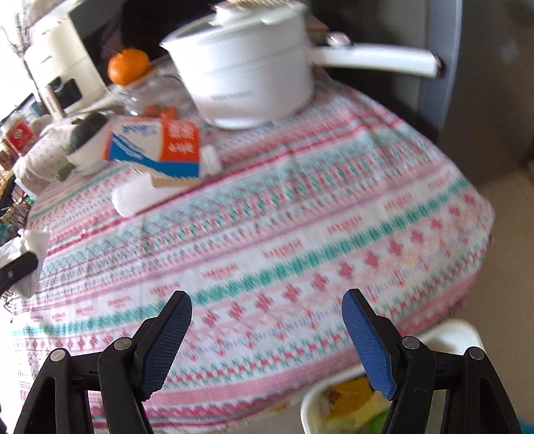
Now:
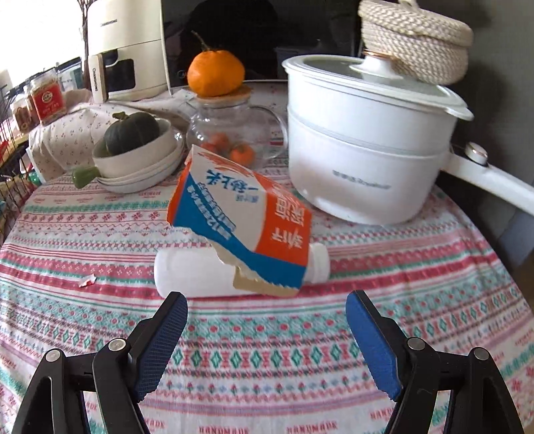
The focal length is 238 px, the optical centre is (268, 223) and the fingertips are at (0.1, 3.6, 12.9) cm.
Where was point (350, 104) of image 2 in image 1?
[206, 49]
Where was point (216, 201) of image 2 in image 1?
[130, 140]
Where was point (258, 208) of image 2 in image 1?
[157, 136]
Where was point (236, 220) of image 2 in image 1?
[144, 147]
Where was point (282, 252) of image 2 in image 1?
[179, 157]
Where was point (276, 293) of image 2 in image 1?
[189, 187]
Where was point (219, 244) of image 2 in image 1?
[136, 163]
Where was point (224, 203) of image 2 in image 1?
[135, 140]
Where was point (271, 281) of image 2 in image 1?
[174, 176]
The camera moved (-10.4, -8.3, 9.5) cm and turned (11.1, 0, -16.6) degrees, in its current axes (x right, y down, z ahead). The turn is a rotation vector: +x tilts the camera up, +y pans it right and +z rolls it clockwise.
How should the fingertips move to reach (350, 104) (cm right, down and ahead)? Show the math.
In image 1: (206, 49)
Lens distortion: too large to triangulate
Depth by eye ≈ 18.4 cm
Right of the camera ≈ 7.4 cm
Down from the camera ≈ -10.6 cm
Offset = (right, down, depth) − fingertips = (7.4, -10.6, 18.4) − (0.1, 3.6, 12.9) = (7.3, -14.2, 5.5) cm
Is that point where the fingertips would close? no
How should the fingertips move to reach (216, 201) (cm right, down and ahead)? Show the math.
In image 1: (130, 140)
Lens distortion: too large to triangulate
Depth by eye ≈ 17.4 cm
Right of the camera = (x − centre x) × depth ÷ focal length = (216 − 268) × 17.4 ÷ 238 = -3.8 cm
Down from the camera = (y − centre y) × depth ÷ focal length = (201 − 223) × 17.4 ÷ 238 = -1.6 cm
Offset = (right, down, depth) − fingertips = (-3.8, -1.6, 17.4) − (0.1, 3.6, 12.9) = (-3.9, -5.2, 4.5) cm
Is that point where the fingertips would close? no
